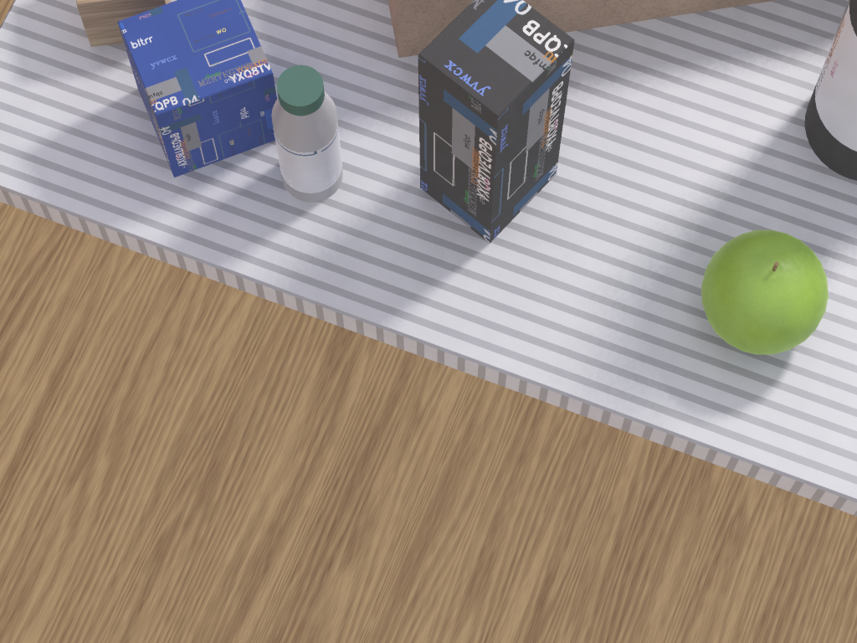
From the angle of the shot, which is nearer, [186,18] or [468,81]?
[468,81]

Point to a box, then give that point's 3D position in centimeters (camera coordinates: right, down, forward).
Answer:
(201, 79), at (-15.1, -16.0, 124.6)

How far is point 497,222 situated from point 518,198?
22 millimetres

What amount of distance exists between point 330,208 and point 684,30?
29.1 cm

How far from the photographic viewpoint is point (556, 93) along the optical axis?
1.19 metres

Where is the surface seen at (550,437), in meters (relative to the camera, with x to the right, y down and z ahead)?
(0.137, 0.130, 2.113)

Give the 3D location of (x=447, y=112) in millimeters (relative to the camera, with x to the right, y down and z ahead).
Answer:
(12, -131, 1182)

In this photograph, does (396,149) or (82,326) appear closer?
(396,149)

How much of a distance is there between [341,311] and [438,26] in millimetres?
215

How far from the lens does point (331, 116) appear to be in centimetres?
123.4

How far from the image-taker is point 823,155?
4.328 feet

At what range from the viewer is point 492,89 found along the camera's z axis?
1.14m

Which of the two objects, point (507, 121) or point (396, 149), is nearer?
point (507, 121)

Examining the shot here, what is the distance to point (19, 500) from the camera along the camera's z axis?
2089 millimetres

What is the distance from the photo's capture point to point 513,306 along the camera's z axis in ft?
4.23

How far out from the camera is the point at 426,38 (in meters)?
1.34

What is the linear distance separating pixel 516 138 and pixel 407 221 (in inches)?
5.83

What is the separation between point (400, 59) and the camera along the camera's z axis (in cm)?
135.9
